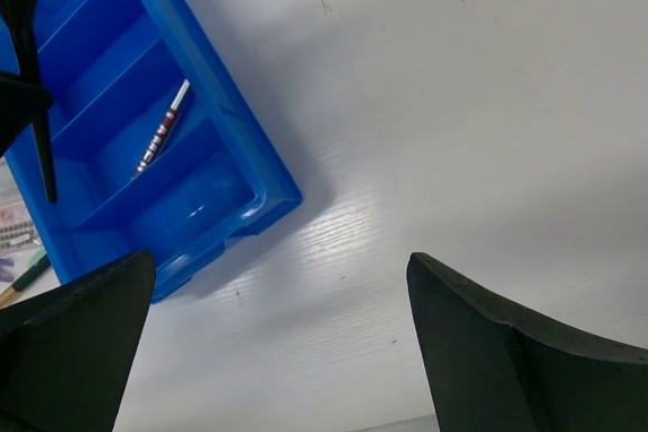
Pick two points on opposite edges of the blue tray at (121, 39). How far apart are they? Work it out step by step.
True span ≈ 20.4 cm
Edge pixels: (9, 163), (208, 43)
Apparent span = √((208 - 9)² + (163 - 43)²) = 232 px
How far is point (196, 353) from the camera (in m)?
0.41
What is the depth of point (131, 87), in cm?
39.3
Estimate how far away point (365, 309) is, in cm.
35.4
